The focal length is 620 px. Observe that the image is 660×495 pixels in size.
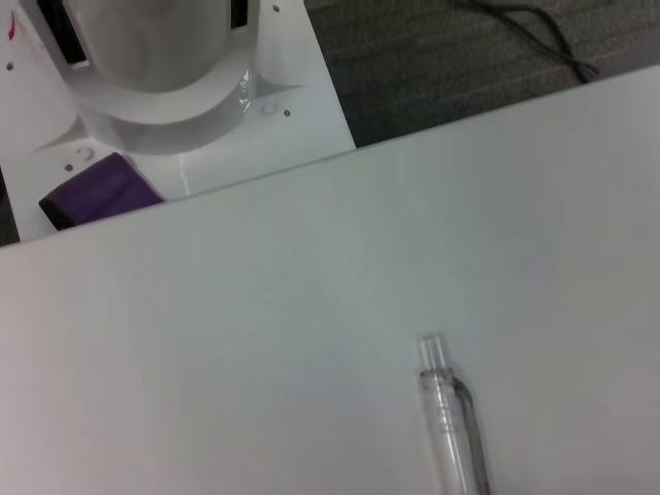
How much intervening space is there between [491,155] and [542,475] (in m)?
0.111

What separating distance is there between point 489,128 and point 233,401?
0.132 m

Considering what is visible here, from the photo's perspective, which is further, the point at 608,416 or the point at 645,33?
the point at 645,33

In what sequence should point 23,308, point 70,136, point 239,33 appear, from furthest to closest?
1. point 70,136
2. point 239,33
3. point 23,308

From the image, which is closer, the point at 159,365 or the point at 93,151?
the point at 159,365

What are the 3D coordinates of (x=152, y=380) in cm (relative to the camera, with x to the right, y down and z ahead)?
(-5.7, 4.0, 19.3)

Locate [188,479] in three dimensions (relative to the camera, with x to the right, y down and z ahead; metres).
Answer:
(-0.045, 0.069, 0.189)

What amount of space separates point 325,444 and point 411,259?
0.221 feet

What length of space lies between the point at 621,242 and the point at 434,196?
71mm

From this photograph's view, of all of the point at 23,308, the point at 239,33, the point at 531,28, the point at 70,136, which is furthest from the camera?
the point at 531,28

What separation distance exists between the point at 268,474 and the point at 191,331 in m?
0.050

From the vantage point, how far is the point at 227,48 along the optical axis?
0.630 metres

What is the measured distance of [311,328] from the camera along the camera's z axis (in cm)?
20.4

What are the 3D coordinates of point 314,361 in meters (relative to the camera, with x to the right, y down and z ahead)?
(-0.007, 0.036, 0.202)

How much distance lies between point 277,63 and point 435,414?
654 mm

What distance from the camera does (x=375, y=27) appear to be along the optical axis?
1067mm

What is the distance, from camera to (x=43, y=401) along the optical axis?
0.188 metres

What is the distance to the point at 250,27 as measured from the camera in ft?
1.991

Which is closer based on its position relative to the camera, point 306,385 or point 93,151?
point 306,385

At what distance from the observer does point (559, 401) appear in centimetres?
21.2

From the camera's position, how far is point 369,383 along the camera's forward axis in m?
0.203

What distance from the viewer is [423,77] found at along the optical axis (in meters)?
1.059

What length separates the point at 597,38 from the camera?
114.2cm
